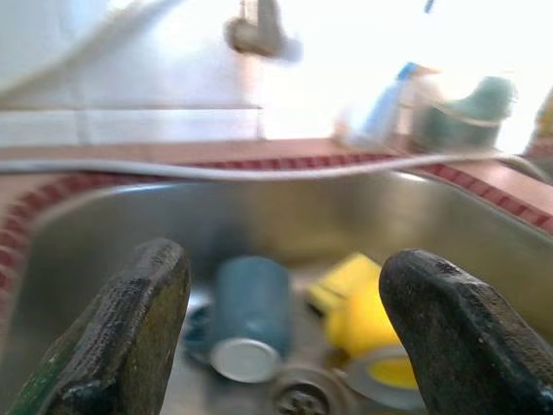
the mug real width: 8.2 cm
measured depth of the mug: 32.6 cm
